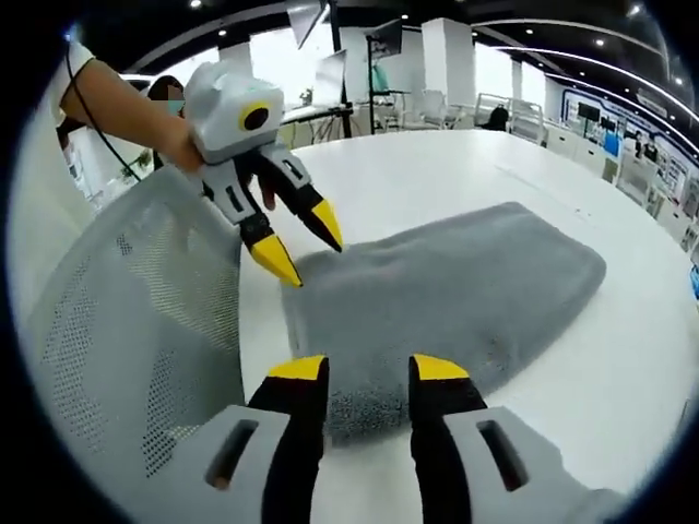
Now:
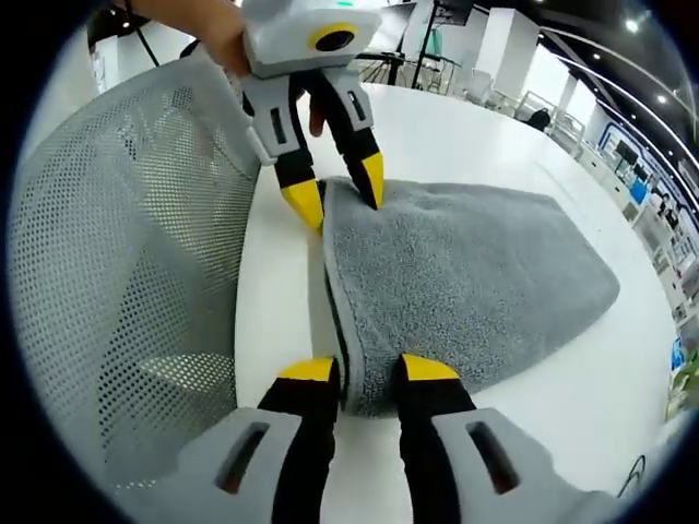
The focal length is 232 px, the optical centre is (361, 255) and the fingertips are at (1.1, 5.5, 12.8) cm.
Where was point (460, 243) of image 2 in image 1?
[418, 287]
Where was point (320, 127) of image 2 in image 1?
[272, 200]
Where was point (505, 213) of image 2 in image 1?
[460, 243]
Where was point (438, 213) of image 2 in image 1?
[391, 266]
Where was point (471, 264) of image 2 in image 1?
[432, 304]
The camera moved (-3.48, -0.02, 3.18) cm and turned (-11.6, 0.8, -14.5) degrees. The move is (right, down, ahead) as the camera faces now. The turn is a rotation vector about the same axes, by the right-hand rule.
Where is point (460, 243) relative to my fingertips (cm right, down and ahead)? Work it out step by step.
Match in image 1: (418, 287)
Lens distortion: too large to triangulate
Estimated depth ≈ 17.8 cm
Right of the camera ≈ 8.1 cm
Down from the camera ≈ -0.9 cm
From the fingertips = (right, down, depth) - fingertips = (8.1, -0.9, 17.8) - (1.1, 5.5, 12.8) = (7.0, -6.4, 5.0) cm
Between the fingers? no
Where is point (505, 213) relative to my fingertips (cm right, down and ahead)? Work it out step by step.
Match in image 1: (460, 243)
Lens distortion: too large to triangulate
Estimated depth ≈ 20.8 cm
Right of the camera ≈ 15.1 cm
Down from the camera ≈ -4.4 cm
From the fingertips = (right, down, depth) - fingertips = (15.1, -4.4, 20.8) - (1.1, 5.5, 12.8) = (14.0, -9.9, 8.0) cm
Between the fingers? no
